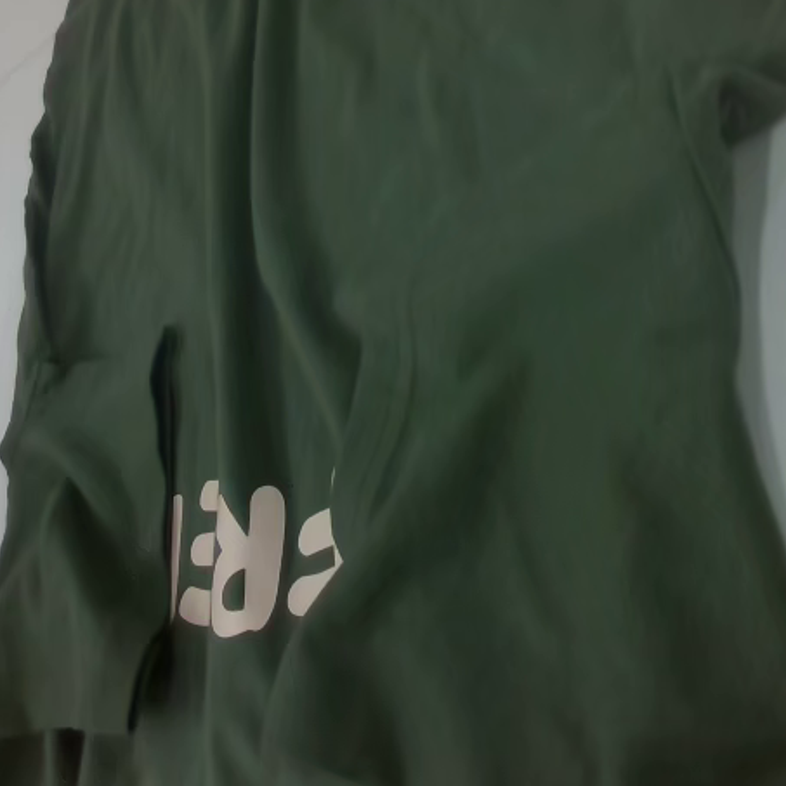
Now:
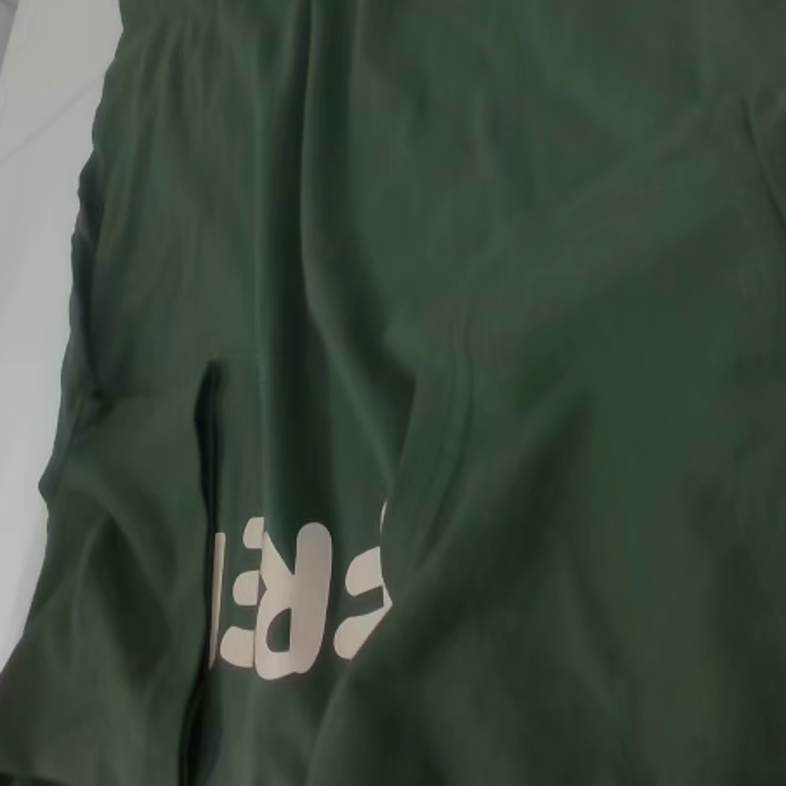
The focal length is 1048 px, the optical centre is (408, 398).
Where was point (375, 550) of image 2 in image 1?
[326, 512]
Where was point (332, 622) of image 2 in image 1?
[285, 581]
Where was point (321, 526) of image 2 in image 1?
[274, 489]
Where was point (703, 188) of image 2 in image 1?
[633, 158]
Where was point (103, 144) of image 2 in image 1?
[54, 106]
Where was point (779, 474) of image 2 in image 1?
[699, 435]
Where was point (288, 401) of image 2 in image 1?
[241, 366]
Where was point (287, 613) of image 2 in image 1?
[241, 573]
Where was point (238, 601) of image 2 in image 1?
[195, 562]
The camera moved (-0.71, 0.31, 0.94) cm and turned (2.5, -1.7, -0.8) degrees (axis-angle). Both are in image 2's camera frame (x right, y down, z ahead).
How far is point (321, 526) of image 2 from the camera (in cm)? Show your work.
Match in image 1: (274, 489)
Lens distortion: small
Corrected for the turn = (274, 489) rotated by (-2.5, 1.7, 0.8) degrees = (303, 533)
Disparity in x = 303 - 321 = -18 px
Pixels from centre = 303 - 408 = -105 px
Depth = (focal length × move right - pixels from centre × move ahead) / disparity = (1048 × (-0.71) - (-105) × 0.94) / (-18) = (-744.08 - (-98.7)) / (-18) = -645.38 / (-18) = 35.9 cm
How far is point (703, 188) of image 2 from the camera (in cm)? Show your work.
Match in image 1: (633, 158)
Lens distortion: small
Corrected for the turn = (633, 158) rotated by (-2.5, 1.7, 0.8) degrees = (667, 208)
Disparity in x = 667 - 703 = -36 px
Pixels from centre = 667 - 408 = 259 px
Depth = (focal length × move right - pixels from centre × move ahead) / disparity = (1048 × (-0.71) - 259 × 0.94) / (-36) = (-744.08 - 243.46) / (-36) = -987.54 / (-36) = 27.4 cm
